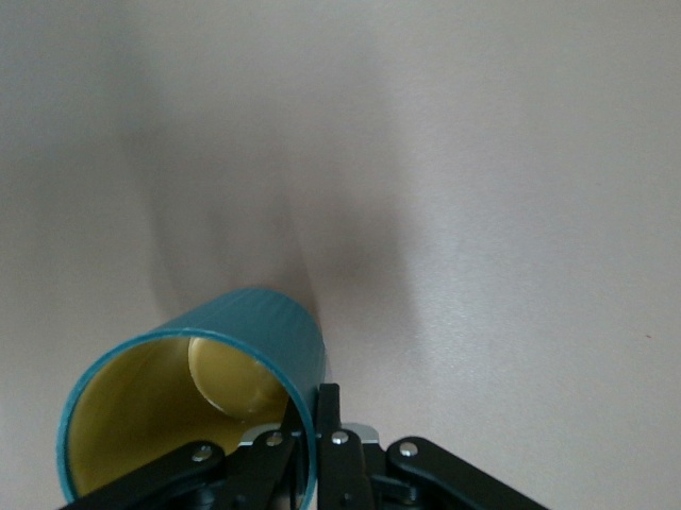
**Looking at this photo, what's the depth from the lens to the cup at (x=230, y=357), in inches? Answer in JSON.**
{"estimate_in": 8.3}

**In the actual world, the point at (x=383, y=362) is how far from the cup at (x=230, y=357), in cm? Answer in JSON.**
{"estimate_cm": 8.1}

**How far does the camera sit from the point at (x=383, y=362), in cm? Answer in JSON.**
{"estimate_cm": 22.3}

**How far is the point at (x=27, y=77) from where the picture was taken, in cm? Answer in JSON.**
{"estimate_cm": 22.6}

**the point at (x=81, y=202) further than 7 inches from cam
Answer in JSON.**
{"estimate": true}

